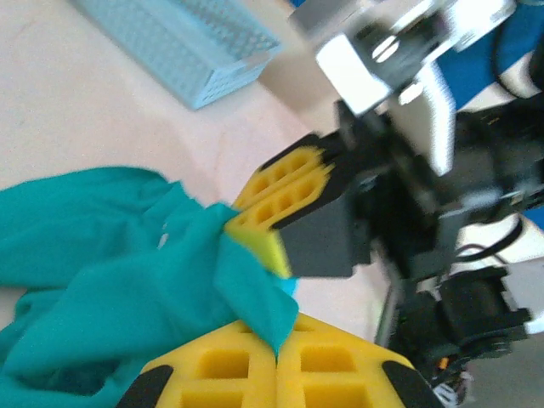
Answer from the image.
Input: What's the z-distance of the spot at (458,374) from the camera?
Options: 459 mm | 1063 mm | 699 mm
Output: 459 mm
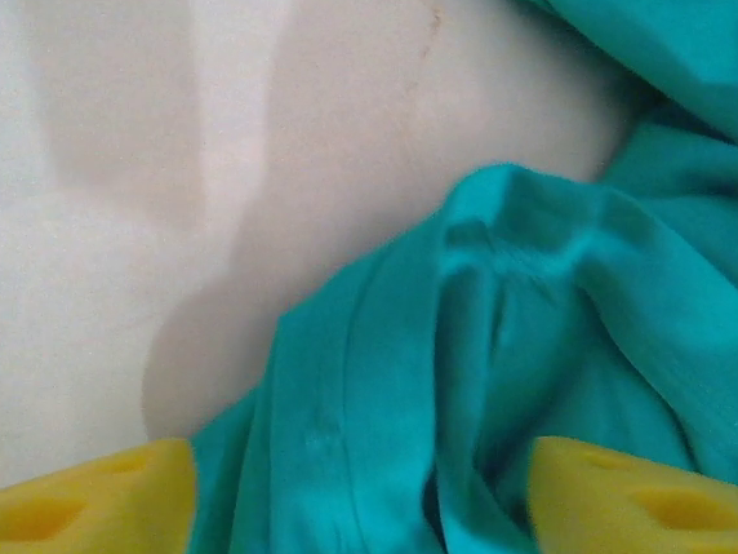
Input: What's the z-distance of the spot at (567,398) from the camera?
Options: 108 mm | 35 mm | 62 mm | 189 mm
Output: 108 mm
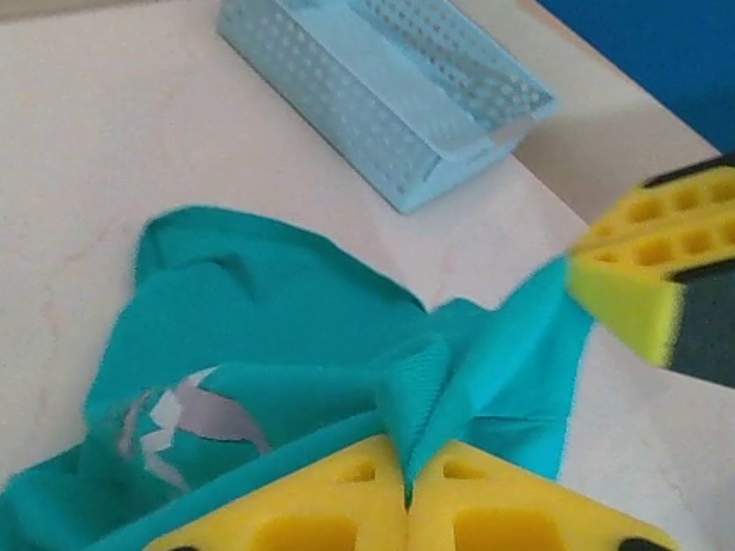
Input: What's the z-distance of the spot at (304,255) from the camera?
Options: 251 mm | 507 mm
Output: 507 mm
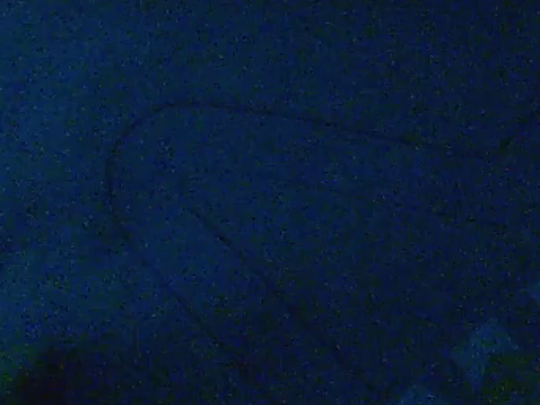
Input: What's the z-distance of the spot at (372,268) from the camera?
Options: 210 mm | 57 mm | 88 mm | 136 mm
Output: 88 mm
